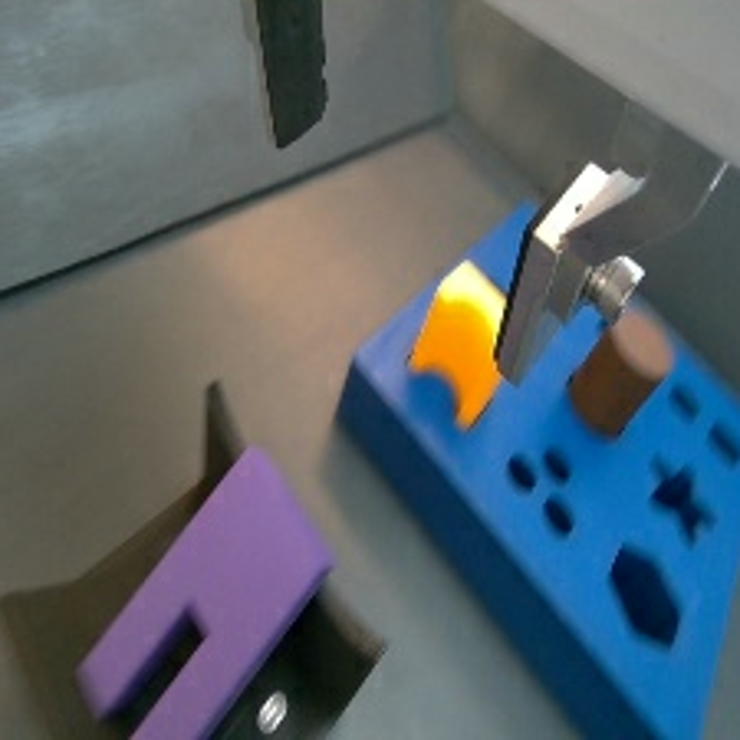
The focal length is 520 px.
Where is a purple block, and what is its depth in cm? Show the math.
Position in the image: (251, 560)
Opposite edges: (158, 568), (268, 652)
Span in pixels = sqrt((268 - 158)^2 + (652 - 568)^2) = 138 px
Actual span ≈ 5.6 cm
Depth = focal length * actual span / span in pixels = 520 * 5.6 / 138 = 21.1 cm
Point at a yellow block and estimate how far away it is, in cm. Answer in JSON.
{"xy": [455, 340], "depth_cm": 30.7}
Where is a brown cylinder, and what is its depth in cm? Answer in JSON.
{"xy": [633, 356], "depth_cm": 30.2}
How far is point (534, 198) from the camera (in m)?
0.56
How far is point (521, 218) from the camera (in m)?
0.44
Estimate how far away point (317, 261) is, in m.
0.42
